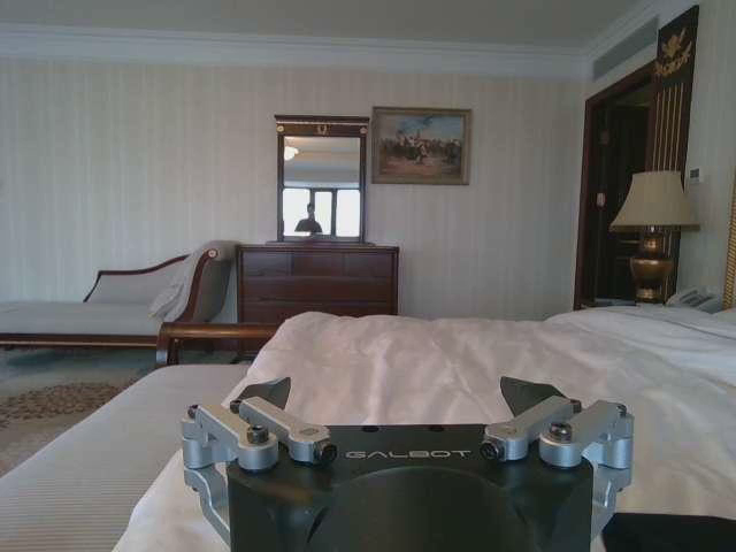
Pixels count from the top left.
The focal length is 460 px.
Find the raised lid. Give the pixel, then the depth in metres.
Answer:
not in view
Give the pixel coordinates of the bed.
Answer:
<460, 358>
